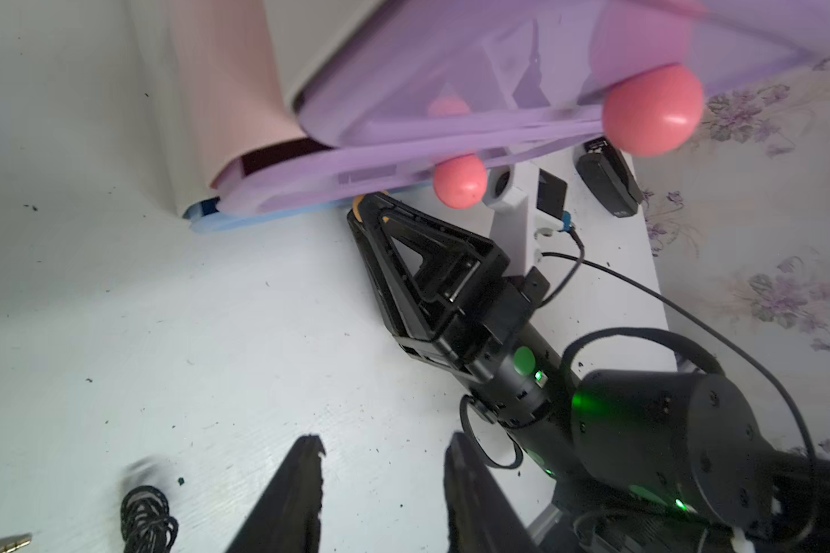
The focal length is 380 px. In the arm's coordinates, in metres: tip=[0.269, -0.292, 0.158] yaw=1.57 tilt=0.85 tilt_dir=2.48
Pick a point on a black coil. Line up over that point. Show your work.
Black coil: at (148, 527)
Spot straight below the gripper: (236, 370)
Gap right in the picture ≈ -0.038 m
Gap up in the picture ≈ -0.057 m
Picture right, in the arm's axes = (cos(yaw), sin(yaw)) = (cos(1.57), sin(1.57)) = (0.001, 1.000)
Picture up, in the arm's axes = (-sin(yaw), cos(yaw)) = (-1.000, 0.001)
Move = gap right × picture right + gap up × picture up = -0.038 × (0.001, 1.000) + (-0.057) × (-1.000, 0.001) = (0.057, -0.038) m
New position = tip + move = (0.269, -0.292) + (0.057, -0.038) = (0.326, -0.330) m
Length of the move = √(0.057² + (-0.038)²) = 0.069 m
Lined up before the move (within 0.02 m)? 0.069 ≥ 0.02, so no
